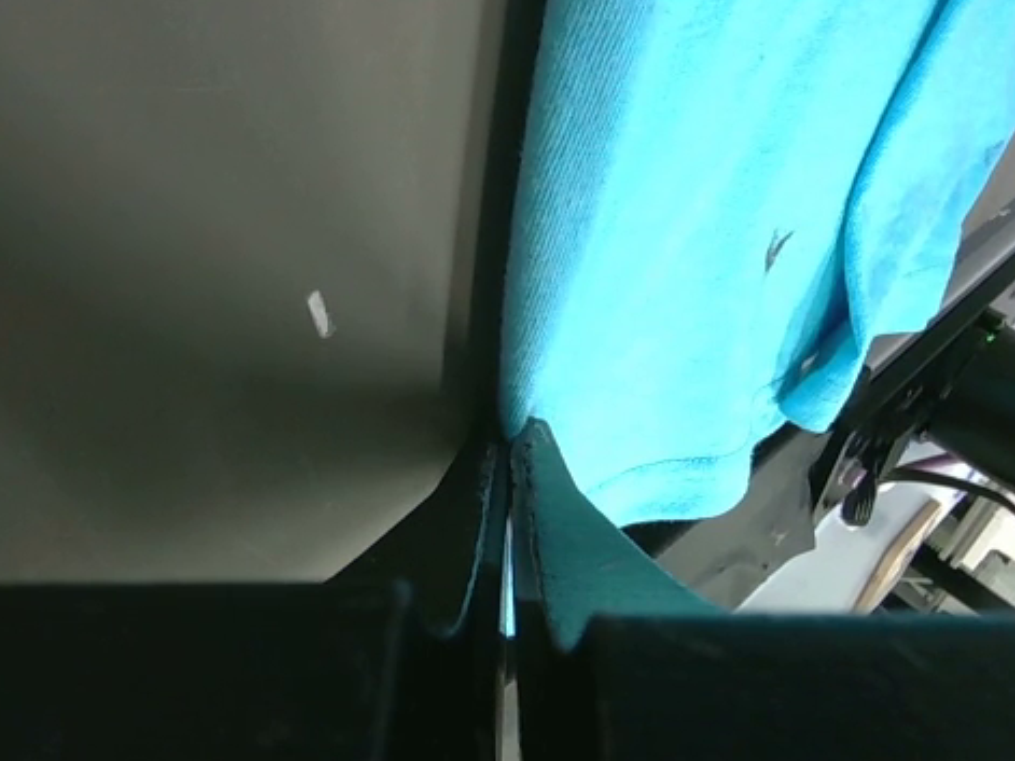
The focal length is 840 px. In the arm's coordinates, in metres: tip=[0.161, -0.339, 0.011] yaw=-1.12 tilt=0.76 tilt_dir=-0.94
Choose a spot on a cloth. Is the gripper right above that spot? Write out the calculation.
Cloth: at (809, 18)
Going straight down, the gripper lands at: (504, 436)
Error right in the picture ≈ 0.066 m
Error up in the picture ≈ 0.058 m
Picture right, in the arm's axes = (cos(yaw), sin(yaw)) = (cos(-1.12), sin(-1.12)) = (0.436, -0.900)
Picture up, in the arm's axes = (-sin(yaw), cos(yaw)) = (0.900, 0.436)
Move = error right × picture right + error up × picture up = 0.066 × (0.436, -0.900) + 0.058 × (0.900, 0.436) = (0.081, -0.034) m
New position = tip + move = (0.161, -0.339) + (0.081, -0.034) = (0.242, -0.373) m
Length of the move = √(0.081² + (-0.034)²) = 0.088 m
Lined up (within 0.02 m)? 0.088 ≥ 0.02, so no
